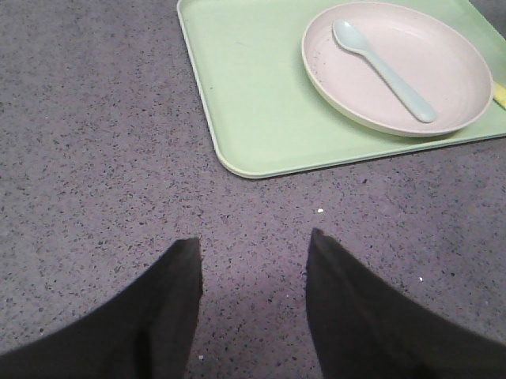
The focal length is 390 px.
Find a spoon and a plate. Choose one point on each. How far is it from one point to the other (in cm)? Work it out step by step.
Spoon: at (349, 37), depth ≈ 43.2 cm
Plate: at (431, 55), depth ≈ 44.0 cm
Gap across the image ≈ 9.6 cm
Depth gap = 44.0 - 43.2 = 0.8 cm
Total distance = sqrt(gap across the image^2 + depth gap^2) = sqrt(9.6^2 + 0.8^2) = 9.6 cm
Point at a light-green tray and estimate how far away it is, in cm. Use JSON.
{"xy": [273, 126], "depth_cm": 36.6}
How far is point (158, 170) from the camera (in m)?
0.328
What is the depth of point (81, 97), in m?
0.363
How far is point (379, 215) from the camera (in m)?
0.326
